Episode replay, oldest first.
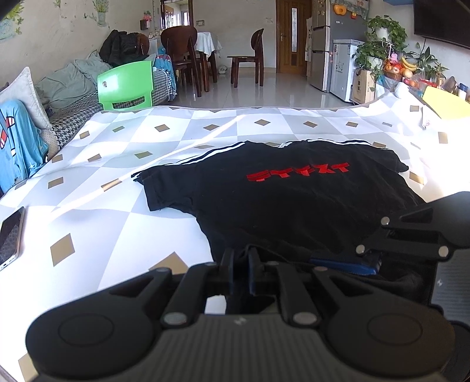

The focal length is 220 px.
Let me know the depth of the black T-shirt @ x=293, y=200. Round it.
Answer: The black T-shirt @ x=293, y=200 appears at a camera distance of 35 centimetres.
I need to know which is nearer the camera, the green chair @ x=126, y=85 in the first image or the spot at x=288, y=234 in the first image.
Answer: Of the green chair @ x=126, y=85 in the first image and the spot at x=288, y=234 in the first image, nearest the camera position is the spot at x=288, y=234 in the first image.
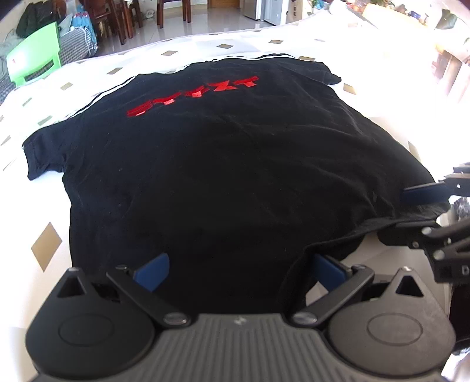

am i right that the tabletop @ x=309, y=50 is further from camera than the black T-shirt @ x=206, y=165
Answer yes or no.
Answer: yes
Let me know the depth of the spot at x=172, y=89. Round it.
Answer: From where the picture was taken, the spot at x=172, y=89 is about 32 centimetres away.
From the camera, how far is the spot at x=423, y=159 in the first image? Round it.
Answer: Along the camera's viewing axis, the spot at x=423, y=159 in the first image is 48 centimetres out.
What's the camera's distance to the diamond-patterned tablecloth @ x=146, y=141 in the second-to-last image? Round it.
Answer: The diamond-patterned tablecloth @ x=146, y=141 in the second-to-last image has a depth from the camera of 65 centimetres.
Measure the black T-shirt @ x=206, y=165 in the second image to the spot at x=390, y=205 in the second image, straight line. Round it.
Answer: The estimated distance from the spot at x=390, y=205 in the second image to the black T-shirt @ x=206, y=165 in the second image is 21 centimetres.
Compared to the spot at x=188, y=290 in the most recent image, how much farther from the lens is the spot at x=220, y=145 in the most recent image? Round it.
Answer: The camera's distance to the spot at x=220, y=145 in the most recent image is greater than its distance to the spot at x=188, y=290 in the most recent image by 9 centimetres.
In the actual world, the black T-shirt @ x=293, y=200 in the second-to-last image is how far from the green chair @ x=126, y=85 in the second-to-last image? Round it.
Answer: The distance separating the black T-shirt @ x=293, y=200 in the second-to-last image and the green chair @ x=126, y=85 in the second-to-last image is roughly 93 centimetres.
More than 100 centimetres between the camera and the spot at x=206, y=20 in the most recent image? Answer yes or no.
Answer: yes
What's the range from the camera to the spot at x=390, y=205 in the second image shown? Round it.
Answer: The camera is separated from the spot at x=390, y=205 in the second image shown by 20 centimetres.
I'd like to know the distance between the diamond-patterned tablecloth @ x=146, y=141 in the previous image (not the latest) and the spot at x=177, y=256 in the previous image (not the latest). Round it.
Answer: As the crow flies, the diamond-patterned tablecloth @ x=146, y=141 in the previous image (not the latest) to the spot at x=177, y=256 in the previous image (not the latest) is 51 centimetres.
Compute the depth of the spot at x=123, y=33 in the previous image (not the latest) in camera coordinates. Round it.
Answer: The camera is separated from the spot at x=123, y=33 in the previous image (not the latest) by 151 centimetres.
